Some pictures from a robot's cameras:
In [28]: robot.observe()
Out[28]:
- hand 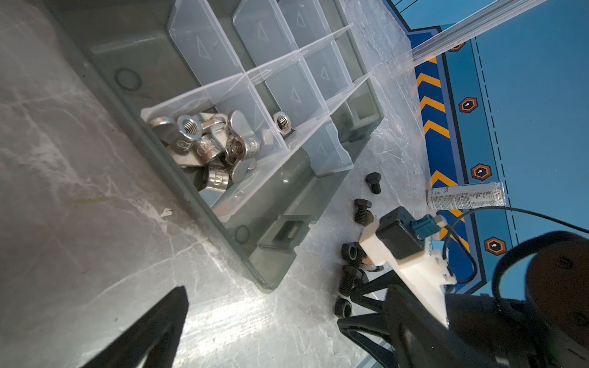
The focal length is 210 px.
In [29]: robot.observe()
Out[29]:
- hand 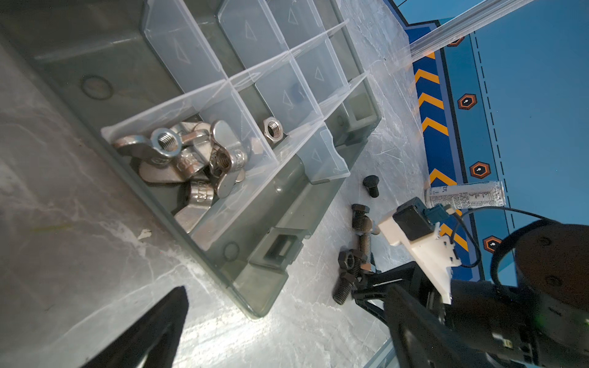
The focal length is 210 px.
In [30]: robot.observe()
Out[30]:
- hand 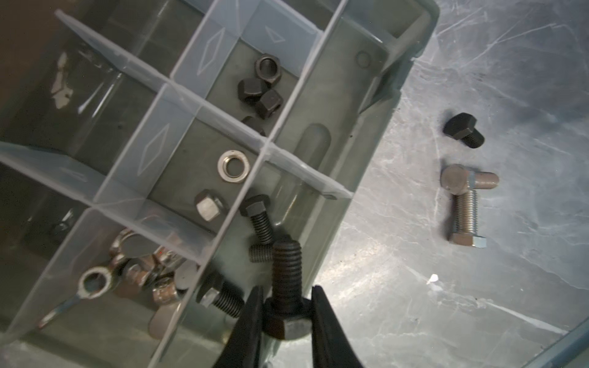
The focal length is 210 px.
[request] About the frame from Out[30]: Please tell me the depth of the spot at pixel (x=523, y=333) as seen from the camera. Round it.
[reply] Roughly 21 centimeters from the viewpoint.
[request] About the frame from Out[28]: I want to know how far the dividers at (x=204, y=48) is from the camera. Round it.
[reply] It's 16 centimeters away.
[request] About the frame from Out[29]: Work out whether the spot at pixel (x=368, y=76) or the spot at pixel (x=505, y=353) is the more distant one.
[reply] The spot at pixel (x=368, y=76) is deeper.
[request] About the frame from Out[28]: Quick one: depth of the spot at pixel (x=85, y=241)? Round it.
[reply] The spot at pixel (x=85, y=241) sits about 12 centimeters away.
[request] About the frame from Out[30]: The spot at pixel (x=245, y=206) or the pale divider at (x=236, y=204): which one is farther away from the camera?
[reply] The spot at pixel (x=245, y=206) is the more distant one.
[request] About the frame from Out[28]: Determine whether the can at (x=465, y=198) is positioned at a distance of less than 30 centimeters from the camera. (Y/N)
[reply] N
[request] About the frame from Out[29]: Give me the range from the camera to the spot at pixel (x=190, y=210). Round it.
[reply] Maybe 14 centimeters.
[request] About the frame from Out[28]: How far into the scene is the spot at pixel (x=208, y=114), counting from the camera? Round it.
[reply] It's 16 centimeters away.
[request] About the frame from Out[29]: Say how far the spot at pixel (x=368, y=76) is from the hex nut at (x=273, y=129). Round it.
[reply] Straight line: 31 centimeters.
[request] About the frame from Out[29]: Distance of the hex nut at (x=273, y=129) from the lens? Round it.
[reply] 21 centimeters from the camera.
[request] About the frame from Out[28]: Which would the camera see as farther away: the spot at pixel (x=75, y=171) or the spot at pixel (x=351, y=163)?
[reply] The spot at pixel (x=351, y=163) is more distant.
